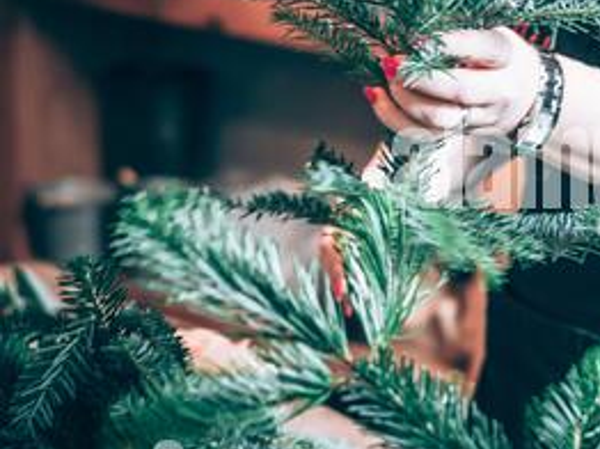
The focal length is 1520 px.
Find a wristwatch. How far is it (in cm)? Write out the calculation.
Location: (541, 108)
Endpoints: (525, 154), (557, 58)
Size in the image = √((557 - 525)² + (154 - 58)²) = 101 px
True size ≈ 6.6 cm
Depth = focal length × true size / size in the image = 1520 × 6.6 / 101 = 99.3 cm
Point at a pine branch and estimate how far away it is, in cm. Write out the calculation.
Location: (225, 269)
Endpoints: (120, 211), (346, 340)
Size in the image = √((346 - 120)² + (340 - 211)²) = 260 px
True size ≈ 12.6 cm
Depth = focal length × true size / size in the image = 1520 × 12.6 / 260 = 73.7 cm
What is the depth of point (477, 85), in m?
0.909
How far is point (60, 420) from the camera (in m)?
0.911
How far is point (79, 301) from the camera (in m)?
0.941
